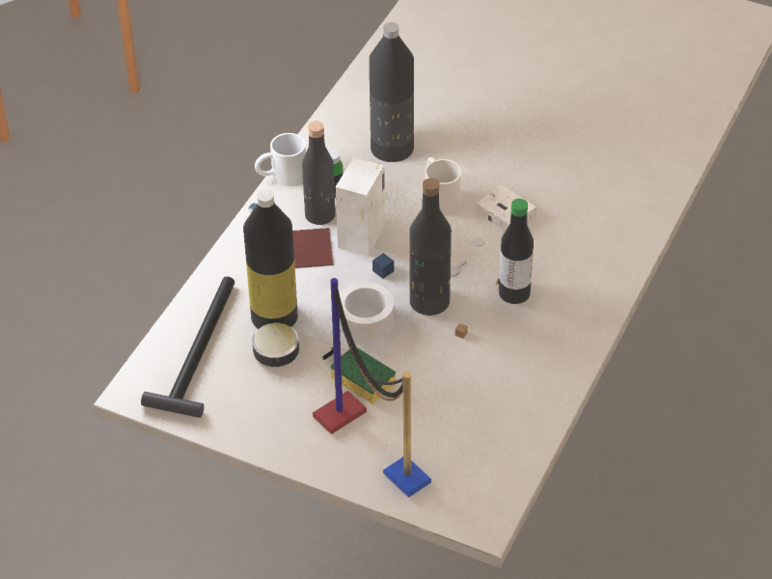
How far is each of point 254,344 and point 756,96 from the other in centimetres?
216.7

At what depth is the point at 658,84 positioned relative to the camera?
402.7 cm

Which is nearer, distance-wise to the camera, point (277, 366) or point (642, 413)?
point (277, 366)

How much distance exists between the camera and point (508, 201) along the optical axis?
374.8cm

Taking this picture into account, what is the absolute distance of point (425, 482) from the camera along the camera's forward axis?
3287 millimetres

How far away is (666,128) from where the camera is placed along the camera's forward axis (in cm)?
393.0

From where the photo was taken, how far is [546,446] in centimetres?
335.6

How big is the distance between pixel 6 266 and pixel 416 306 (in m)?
1.537

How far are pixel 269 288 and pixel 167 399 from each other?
10.75 inches

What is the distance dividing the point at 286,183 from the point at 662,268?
126.5cm

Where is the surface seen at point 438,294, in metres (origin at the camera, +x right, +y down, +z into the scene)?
(0.097, 0.010, 3.538)

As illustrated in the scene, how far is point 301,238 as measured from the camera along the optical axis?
3.714 meters

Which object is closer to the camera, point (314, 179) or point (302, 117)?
point (314, 179)

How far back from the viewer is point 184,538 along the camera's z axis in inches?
163.80

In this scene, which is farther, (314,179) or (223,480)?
(223,480)

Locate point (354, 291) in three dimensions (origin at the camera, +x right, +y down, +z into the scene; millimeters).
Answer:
(-58, 4, 3558)

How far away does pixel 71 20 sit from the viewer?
212.93 inches
